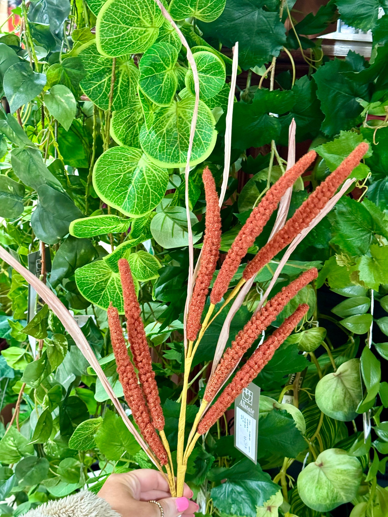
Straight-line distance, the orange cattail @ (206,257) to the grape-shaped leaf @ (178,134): 19.2 cm.
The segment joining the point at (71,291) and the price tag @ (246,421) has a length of 34.2 cm.
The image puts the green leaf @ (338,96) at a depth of 83.0 cm.
